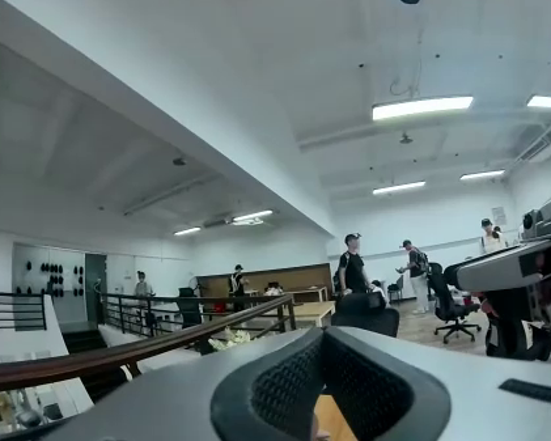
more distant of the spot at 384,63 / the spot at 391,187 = The spot at 391,187
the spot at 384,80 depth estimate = 7 ft
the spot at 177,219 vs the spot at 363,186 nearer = The spot at 363,186
